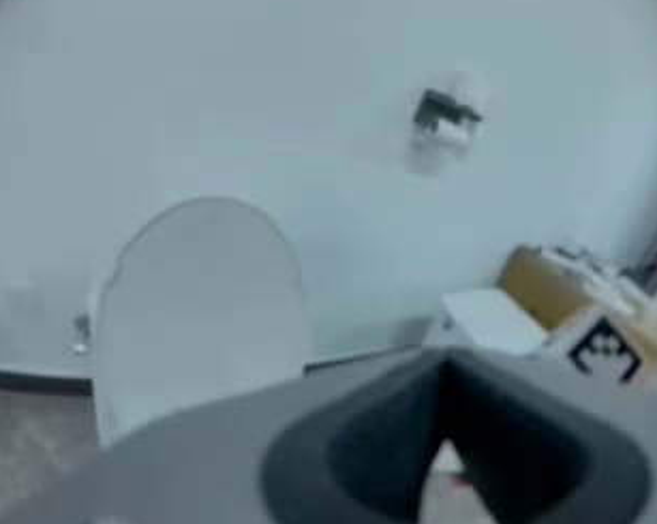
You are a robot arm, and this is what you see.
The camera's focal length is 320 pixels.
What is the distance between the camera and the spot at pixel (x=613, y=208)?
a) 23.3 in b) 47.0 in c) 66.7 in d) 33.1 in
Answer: c) 66.7 in
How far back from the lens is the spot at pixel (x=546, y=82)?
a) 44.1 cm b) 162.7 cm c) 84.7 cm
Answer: c) 84.7 cm
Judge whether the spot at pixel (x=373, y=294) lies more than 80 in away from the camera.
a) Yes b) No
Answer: b) No
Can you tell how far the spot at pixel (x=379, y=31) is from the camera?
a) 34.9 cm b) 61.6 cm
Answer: b) 61.6 cm
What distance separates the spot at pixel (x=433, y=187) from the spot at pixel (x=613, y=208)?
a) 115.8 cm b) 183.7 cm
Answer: b) 183.7 cm
